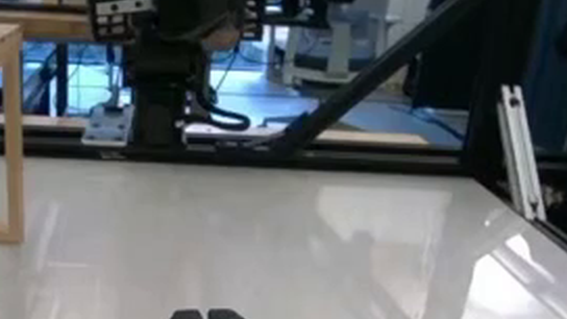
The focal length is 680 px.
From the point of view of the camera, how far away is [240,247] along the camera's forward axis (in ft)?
1.96

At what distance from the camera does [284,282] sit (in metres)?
0.54

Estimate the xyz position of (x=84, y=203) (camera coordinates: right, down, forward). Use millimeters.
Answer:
(-197, 43, 649)

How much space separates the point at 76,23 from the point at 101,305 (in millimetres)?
1809

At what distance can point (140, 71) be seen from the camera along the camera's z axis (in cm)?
72.9

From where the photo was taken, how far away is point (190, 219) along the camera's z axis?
0.64 metres

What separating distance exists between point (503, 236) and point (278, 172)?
25.2cm

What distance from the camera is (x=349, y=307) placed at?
51.9cm

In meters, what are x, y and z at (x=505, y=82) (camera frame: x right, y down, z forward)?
(0.239, -0.083, 0.828)

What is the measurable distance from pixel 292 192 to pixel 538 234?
0.804 ft

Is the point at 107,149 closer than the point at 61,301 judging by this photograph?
No

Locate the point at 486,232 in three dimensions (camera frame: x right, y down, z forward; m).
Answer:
(0.195, 0.074, 0.718)

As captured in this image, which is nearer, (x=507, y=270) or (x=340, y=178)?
(x=507, y=270)

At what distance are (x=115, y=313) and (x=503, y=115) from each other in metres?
0.53

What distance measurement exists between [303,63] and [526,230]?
340.2cm

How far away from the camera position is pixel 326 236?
25.47 inches

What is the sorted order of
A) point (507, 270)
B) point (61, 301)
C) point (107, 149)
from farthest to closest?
point (107, 149) > point (507, 270) > point (61, 301)

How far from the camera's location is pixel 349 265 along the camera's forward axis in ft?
1.94

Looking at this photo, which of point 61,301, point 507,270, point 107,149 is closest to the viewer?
point 61,301

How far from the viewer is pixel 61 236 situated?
0.56 meters

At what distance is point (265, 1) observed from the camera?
627 mm

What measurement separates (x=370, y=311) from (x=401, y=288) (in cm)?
5.3
